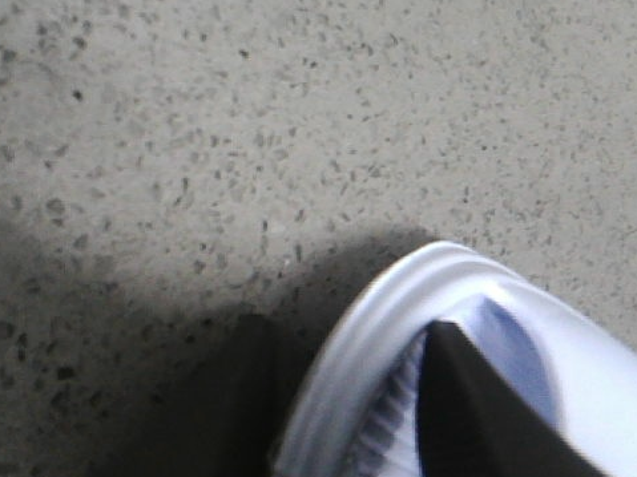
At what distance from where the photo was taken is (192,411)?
0.278 ft

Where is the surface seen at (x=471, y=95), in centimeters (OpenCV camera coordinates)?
(4.2, -4.0, 17.7)

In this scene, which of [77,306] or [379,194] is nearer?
[77,306]

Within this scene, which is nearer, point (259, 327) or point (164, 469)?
point (164, 469)

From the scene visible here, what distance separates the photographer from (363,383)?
0.116 metres

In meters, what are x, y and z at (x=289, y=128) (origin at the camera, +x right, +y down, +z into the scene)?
(-0.006, -0.023, 0.138)

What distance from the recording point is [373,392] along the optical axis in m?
0.117

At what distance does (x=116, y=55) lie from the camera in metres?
0.114

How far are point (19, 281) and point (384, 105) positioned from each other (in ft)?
0.292

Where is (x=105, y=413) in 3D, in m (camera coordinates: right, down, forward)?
(-0.035, 0.029, 0.114)

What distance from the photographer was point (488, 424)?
8.3cm

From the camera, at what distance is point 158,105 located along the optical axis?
4.70 inches

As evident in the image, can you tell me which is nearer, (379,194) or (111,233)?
(111,233)

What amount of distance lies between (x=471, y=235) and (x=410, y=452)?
0.069m

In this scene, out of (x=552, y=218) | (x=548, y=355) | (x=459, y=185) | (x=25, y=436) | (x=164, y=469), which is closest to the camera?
(x=164, y=469)

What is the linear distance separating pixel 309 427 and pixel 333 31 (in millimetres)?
85

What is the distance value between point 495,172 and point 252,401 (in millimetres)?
116

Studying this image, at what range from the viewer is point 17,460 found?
0.346 feet

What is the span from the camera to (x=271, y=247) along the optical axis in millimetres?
135

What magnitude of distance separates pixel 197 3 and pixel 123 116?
28 millimetres

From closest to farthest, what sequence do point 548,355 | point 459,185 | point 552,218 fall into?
point 548,355 → point 459,185 → point 552,218

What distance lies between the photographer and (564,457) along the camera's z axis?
77 mm

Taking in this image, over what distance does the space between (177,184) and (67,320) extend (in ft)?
0.098
